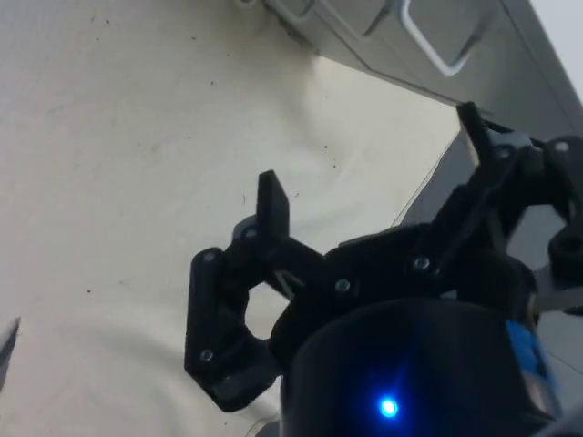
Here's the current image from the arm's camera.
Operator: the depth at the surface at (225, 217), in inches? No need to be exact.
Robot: About 26 inches.
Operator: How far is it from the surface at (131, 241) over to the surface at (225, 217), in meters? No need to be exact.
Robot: That's roughly 0.11 meters.
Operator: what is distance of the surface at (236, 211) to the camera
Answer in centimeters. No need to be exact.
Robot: Around 67 centimeters.
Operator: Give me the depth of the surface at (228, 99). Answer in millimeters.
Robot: 595 millimeters or so.
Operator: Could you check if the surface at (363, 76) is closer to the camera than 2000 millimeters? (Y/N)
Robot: Y
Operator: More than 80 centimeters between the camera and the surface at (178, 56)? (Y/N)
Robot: N
